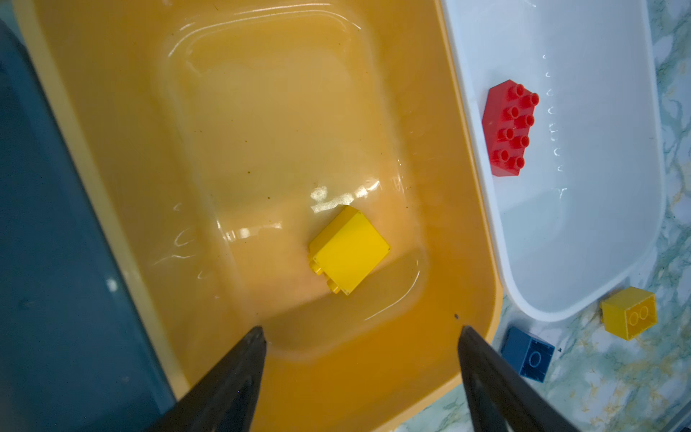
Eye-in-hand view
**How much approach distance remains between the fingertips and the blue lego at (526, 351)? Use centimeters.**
6.8 cm

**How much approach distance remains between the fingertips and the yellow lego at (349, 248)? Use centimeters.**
5.6 cm

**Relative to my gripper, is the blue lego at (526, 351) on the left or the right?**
right

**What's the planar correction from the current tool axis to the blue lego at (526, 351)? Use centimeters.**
14.4 cm to the right / 11.4 cm down

